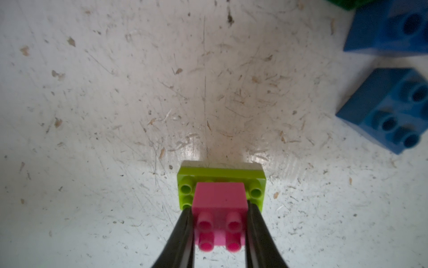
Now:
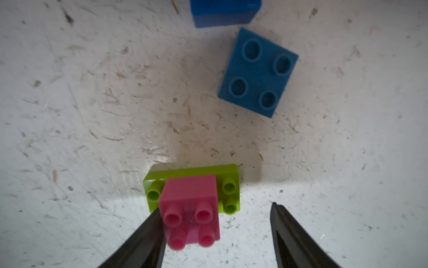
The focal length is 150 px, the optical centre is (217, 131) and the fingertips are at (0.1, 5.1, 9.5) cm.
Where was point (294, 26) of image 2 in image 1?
out of view
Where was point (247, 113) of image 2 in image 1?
[356, 139]
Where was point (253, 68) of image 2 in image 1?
[409, 110]
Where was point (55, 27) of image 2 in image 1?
[215, 24]
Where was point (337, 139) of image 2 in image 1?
out of view
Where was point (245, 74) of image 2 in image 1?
[399, 113]
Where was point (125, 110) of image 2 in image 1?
[246, 112]
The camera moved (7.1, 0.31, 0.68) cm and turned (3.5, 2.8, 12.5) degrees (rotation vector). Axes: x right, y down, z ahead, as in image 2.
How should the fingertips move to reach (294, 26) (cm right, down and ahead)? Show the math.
In image 1: out of view, so can't triangulate
Depth by eye ≈ 9.1 cm
Right of the camera ≈ 4.7 cm
Down from the camera ≈ -5.9 cm
From the fingertips = (right, down, depth) - fingertips = (4.7, -5.9, 9.1) - (0.1, 5.1, 9.5) = (4.6, -11.0, -0.4) cm
Between the fingers? no
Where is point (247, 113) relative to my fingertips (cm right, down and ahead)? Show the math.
In image 1: (356, 139)
Lens distortion: small
Without the rotation = (356, 139) rotated by (-3.5, -2.8, -12.5) degrees = (342, 119)
Parallax in x = 342 - 247 = 95 px
Pixels from centre = 342 - 217 = 125 px
Depth = (focal length · move right - pixels from centre · move ahead) / parallax = (150 · 7.1 - 125 · 0.68) / 95 = (1065 - 85) / 95 = 980 / 95 = 10.3 cm
Right of the camera = (x - centre x) · depth / focal length = (247 - 217) · 10.3 / 150 = 2.1 cm
Down from the camera = (y - centre y) · depth / focal length = (113 - 131) · 10.3 / 150 = -1.2 cm
From the fingertips = (right, down, depth) - fingertips = (2.1, -1.2, 10.3) - (0.1, 5.1, 9.5) = (2.0, -6.3, 0.8) cm
Between the fingers? no
